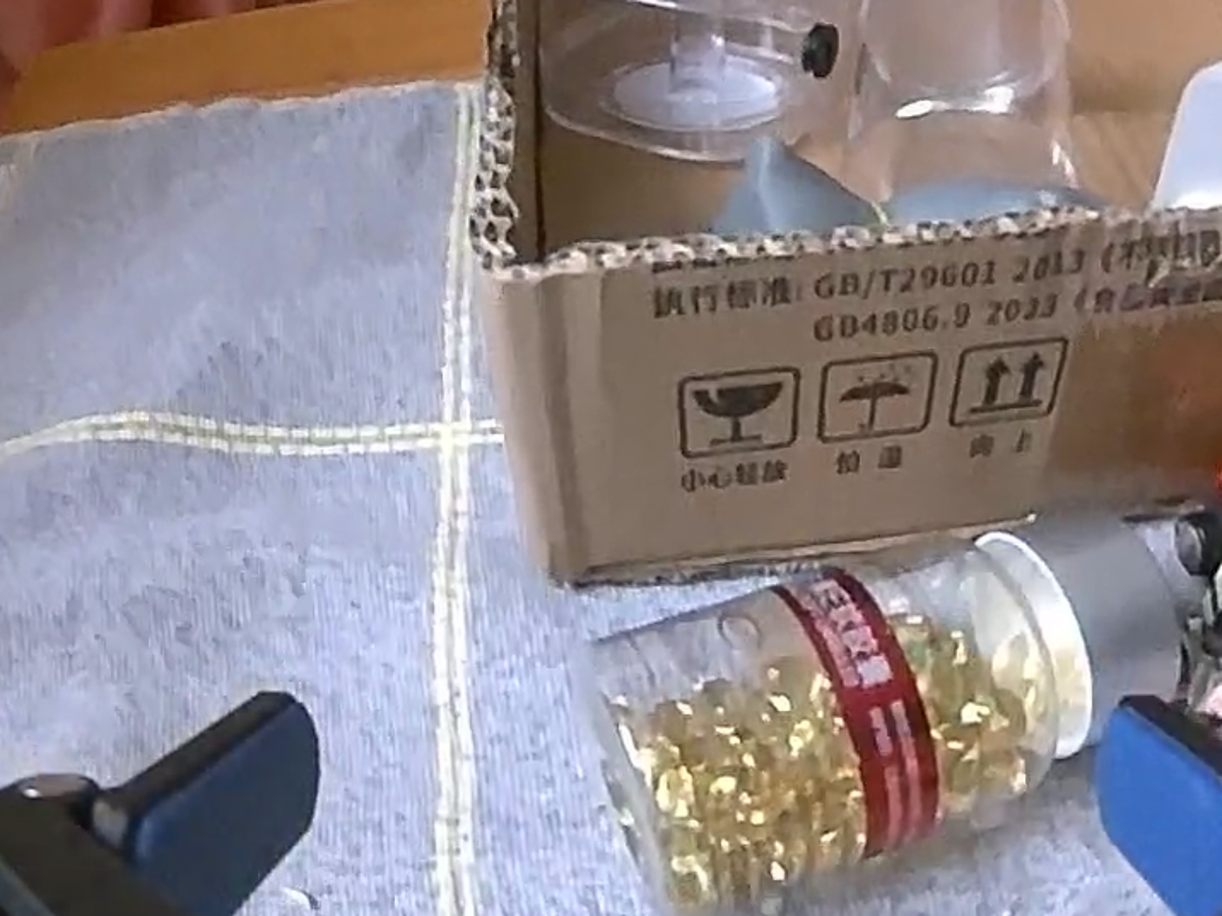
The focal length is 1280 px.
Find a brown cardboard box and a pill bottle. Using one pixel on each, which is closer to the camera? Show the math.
Brown cardboard box: pixel (1069, 359), depth ≈ 21.6 cm
Pill bottle: pixel (804, 728), depth ≈ 17.5 cm
Comparison: 17.5 < 21.6
Answer: pill bottle
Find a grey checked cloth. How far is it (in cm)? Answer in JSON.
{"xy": [168, 452], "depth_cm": 25.8}
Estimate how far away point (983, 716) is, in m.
0.184
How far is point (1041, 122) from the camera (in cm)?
32.5
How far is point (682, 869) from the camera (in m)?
0.174
